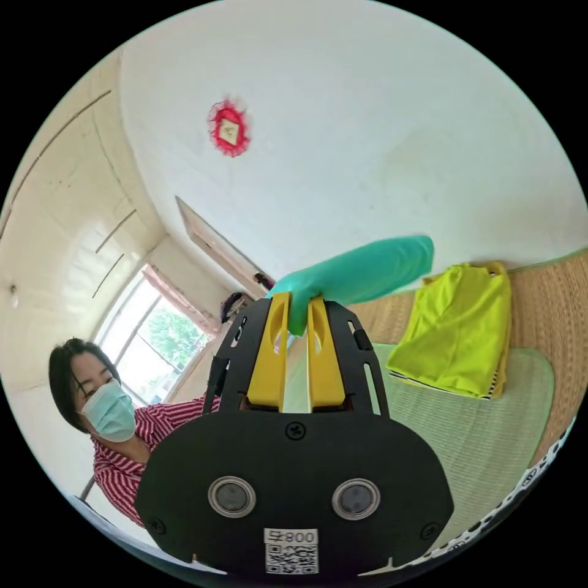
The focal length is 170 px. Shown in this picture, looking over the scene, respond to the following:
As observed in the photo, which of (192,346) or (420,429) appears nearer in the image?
(420,429)

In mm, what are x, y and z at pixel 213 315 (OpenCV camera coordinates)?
(-1463, 296, 2987)

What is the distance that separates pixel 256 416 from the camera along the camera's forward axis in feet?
0.16

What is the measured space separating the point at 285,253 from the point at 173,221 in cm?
207.1

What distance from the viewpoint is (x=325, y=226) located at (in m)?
0.69

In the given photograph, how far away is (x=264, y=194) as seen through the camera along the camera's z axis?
71.7cm

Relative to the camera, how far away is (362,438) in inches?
1.60

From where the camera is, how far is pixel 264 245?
112.0 cm

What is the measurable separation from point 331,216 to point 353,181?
0.19m

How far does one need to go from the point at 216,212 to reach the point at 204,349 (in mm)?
2587

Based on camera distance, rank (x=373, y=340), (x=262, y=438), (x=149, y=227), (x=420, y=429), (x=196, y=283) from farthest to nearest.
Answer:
1. (x=196, y=283)
2. (x=149, y=227)
3. (x=373, y=340)
4. (x=420, y=429)
5. (x=262, y=438)

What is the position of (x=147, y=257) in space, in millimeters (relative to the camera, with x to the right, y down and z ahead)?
(-2785, -816, 2528)

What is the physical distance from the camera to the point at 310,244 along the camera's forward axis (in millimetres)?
844

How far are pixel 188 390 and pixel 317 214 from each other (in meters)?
3.57

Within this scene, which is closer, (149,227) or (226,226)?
(226,226)

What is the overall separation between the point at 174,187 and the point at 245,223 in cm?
93.9

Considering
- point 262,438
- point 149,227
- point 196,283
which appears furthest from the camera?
point 196,283

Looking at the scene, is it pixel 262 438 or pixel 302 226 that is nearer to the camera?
pixel 262 438

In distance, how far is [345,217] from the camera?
0.58 metres

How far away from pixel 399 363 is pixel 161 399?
419.7 centimetres

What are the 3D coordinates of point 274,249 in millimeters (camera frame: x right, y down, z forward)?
(-111, -331, 1090)

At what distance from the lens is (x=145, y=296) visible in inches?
104.39

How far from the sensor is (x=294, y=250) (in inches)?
38.08
